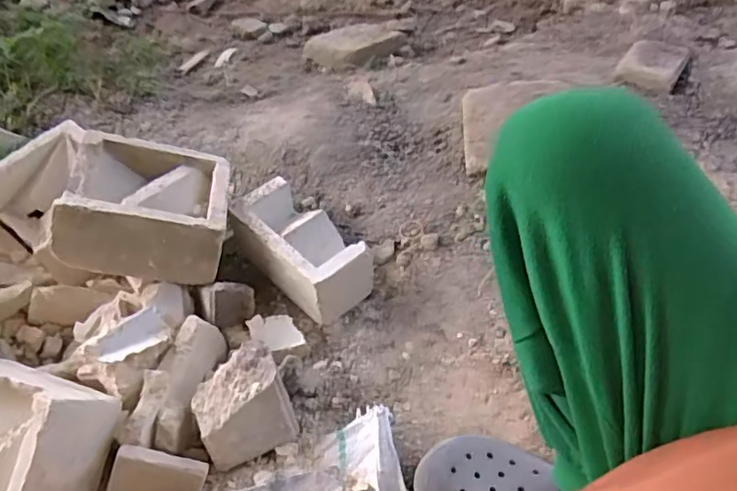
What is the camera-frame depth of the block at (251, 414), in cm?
71.5
